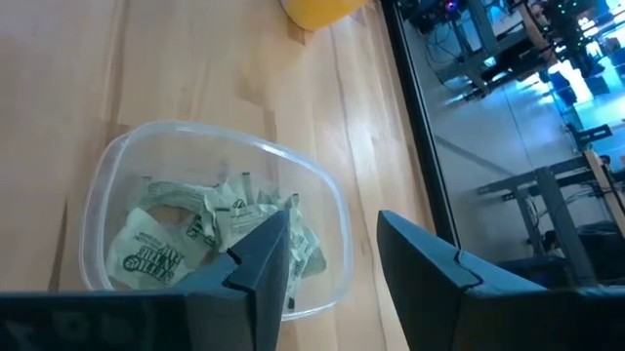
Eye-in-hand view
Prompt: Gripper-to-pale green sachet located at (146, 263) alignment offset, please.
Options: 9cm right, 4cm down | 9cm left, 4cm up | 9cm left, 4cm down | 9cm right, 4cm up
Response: 9cm left, 4cm down

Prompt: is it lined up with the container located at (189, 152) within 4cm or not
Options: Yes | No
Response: No

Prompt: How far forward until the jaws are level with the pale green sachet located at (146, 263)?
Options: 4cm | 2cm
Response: 4cm

